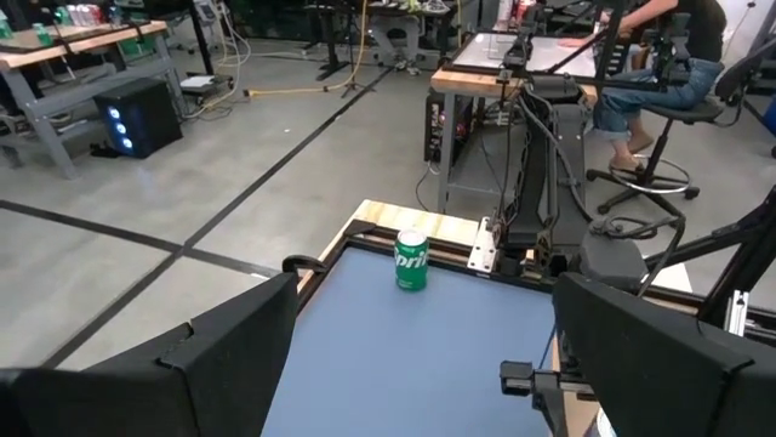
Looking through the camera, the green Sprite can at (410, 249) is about seventy-three centimetres away.
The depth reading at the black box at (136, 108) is two hundred eighty-nine centimetres.
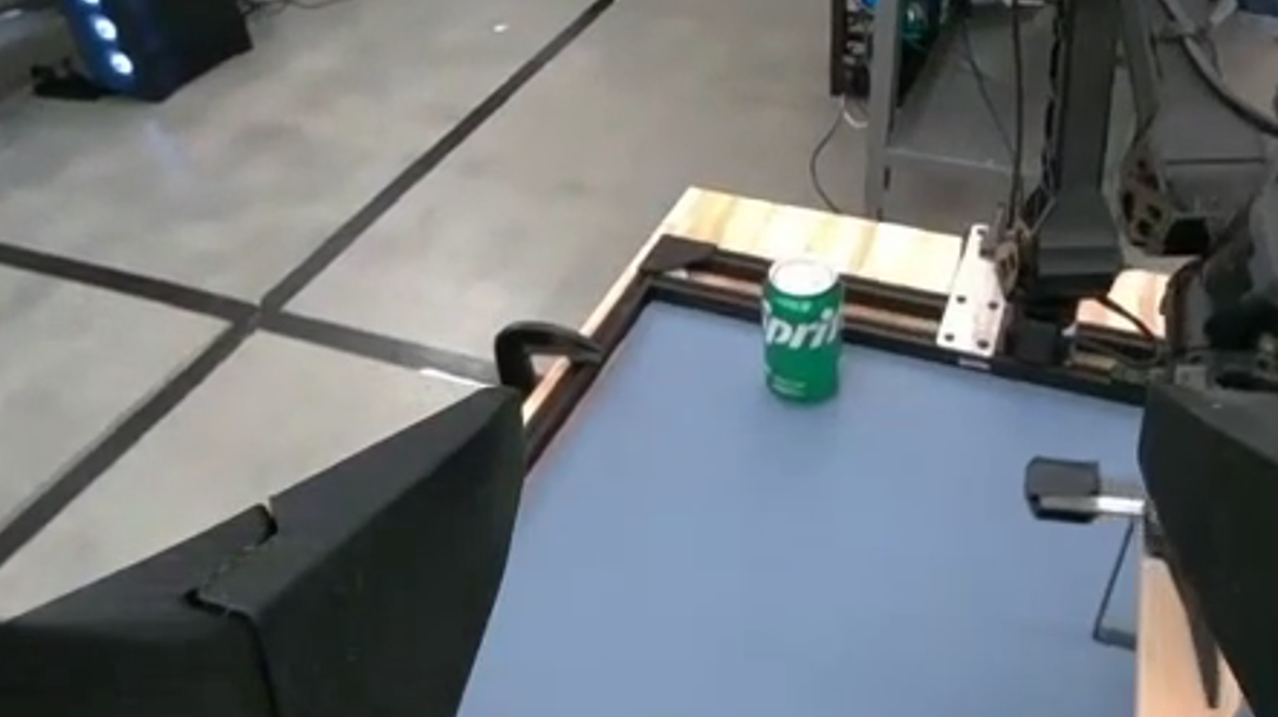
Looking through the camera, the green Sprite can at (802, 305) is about seventy-three centimetres away.
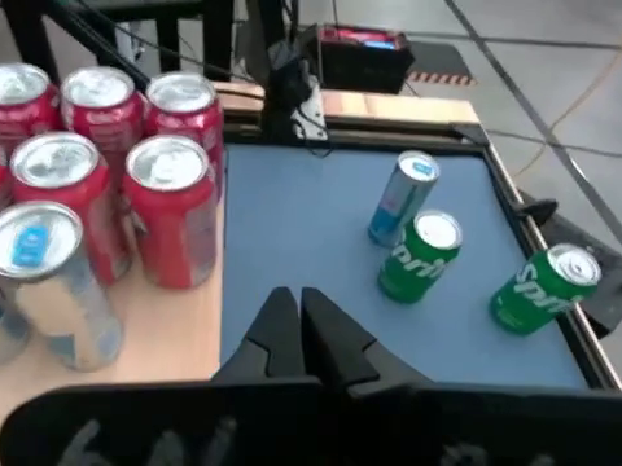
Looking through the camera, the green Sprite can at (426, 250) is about forty-six centimetres away.
